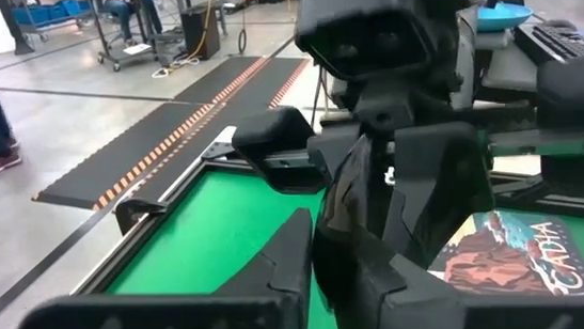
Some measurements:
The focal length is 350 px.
Input: From this vantage point, how far off is the surface at (210, 16)?
Output: Roughly 13.7 ft.
Input: At what distance from the camera does the surface at (360, 78) appear?
Output: Roughly 0.5 ft.
Input: Need to know the nearer one: the surface at (555, 65) or the surface at (111, 72).
Output: The surface at (555, 65).
Input: Tell me the distance between the camera and the surface at (318, 158).
Output: Roughly 0.6 ft.
Input: hey which is further back, the surface at (250, 22) or the surface at (72, 156)
Output: The surface at (250, 22).
Input: What's the length of the vector from the surface at (318, 158) to the surface at (250, 22)?
Output: Roughly 18.6 ft.
